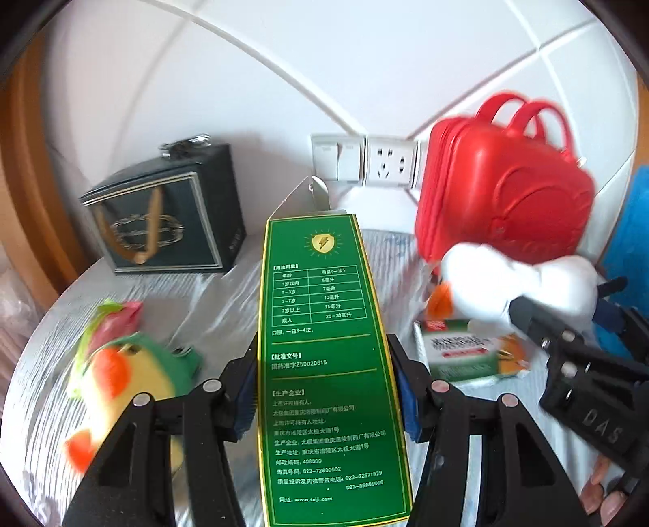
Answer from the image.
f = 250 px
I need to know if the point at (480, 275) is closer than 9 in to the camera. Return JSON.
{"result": true}
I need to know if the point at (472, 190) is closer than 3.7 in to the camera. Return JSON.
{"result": false}
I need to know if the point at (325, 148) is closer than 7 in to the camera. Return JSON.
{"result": false}
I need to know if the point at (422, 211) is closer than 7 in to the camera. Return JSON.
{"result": false}
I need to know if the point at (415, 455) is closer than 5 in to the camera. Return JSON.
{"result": false}
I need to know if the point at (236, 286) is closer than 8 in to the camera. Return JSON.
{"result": false}
